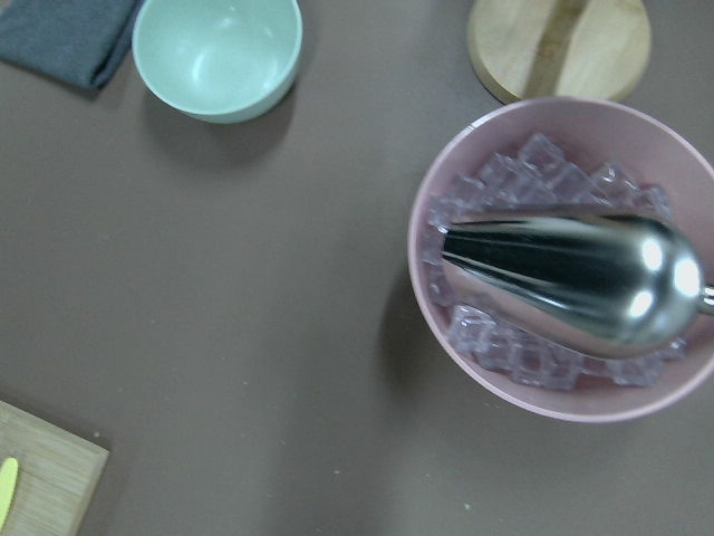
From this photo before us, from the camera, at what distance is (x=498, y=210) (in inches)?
13.27

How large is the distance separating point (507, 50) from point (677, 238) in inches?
8.91

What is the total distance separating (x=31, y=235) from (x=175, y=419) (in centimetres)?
20.4

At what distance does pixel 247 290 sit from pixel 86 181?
0.575ft

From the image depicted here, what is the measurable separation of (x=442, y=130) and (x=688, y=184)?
0.184m

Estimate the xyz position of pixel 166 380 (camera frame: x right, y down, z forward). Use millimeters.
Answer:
(-152, 90, 408)

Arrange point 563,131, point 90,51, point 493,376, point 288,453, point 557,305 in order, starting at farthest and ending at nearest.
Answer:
point 90,51 → point 288,453 → point 563,131 → point 493,376 → point 557,305

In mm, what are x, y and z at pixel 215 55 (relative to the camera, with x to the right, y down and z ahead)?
(-125, -186, 454)

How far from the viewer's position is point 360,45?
449mm

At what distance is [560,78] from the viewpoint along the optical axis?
16.63 inches

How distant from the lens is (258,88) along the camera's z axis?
447 mm

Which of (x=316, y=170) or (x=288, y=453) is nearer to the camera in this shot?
(x=288, y=453)

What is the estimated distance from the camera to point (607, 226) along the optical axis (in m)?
0.297

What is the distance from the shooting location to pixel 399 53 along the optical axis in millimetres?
444

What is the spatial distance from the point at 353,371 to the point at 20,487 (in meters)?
0.265

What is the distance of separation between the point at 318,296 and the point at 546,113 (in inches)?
8.33

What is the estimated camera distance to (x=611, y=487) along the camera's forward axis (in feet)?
1.206

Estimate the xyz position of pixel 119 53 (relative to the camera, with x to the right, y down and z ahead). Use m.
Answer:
(-0.215, -0.192, 0.464)

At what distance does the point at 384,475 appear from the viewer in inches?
15.02

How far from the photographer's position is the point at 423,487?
0.378 m

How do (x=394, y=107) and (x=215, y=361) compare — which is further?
(x=394, y=107)

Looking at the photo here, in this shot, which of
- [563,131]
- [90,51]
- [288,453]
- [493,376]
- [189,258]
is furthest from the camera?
[90,51]

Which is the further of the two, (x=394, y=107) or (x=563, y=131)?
(x=394, y=107)
